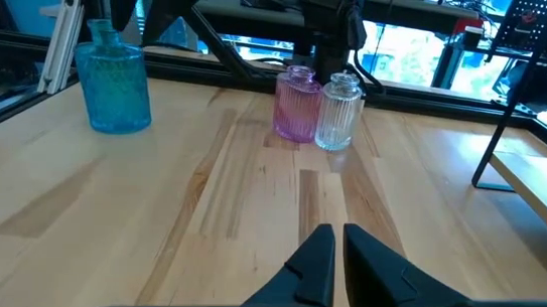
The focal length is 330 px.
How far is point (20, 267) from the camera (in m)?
0.204
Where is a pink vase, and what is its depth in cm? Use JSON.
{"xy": [298, 95], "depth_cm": 38.1}
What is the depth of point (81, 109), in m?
0.391
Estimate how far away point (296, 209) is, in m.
0.294
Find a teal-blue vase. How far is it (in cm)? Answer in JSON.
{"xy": [110, 64], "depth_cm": 32.3}
